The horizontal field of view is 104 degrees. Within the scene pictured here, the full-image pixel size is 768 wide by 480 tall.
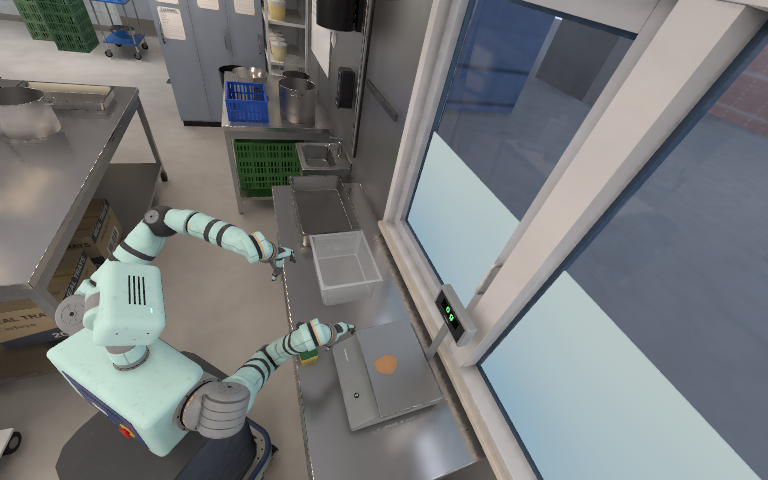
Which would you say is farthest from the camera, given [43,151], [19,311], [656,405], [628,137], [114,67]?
[114,67]

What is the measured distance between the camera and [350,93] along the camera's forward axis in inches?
80.25

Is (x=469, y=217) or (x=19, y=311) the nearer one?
(x=469, y=217)

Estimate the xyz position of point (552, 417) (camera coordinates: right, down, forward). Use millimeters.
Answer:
(482, 508, 875)

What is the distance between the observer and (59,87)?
225.0 centimetres

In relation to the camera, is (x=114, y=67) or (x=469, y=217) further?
(x=114, y=67)

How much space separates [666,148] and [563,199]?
18.6cm

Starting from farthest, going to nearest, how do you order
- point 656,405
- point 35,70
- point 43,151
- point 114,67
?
point 114,67 > point 35,70 > point 43,151 > point 656,405

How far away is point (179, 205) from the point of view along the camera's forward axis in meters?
2.913

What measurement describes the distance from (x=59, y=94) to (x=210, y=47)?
1.705 metres

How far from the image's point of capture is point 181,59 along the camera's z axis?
3.459m

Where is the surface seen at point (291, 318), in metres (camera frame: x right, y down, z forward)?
(-0.388, 0.329, 1.283)

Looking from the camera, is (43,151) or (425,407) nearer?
(425,407)

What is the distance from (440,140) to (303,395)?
1108 mm

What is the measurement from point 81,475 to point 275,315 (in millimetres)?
1467

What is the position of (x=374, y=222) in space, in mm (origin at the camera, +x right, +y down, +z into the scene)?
(-57, -105, 1834)

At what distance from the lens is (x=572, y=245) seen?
738mm

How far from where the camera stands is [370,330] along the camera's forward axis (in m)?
1.190

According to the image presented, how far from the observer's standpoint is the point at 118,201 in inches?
99.94

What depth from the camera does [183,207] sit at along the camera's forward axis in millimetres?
2903

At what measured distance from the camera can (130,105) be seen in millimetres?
2364

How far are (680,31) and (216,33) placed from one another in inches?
166.39

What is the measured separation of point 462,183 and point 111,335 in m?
1.068
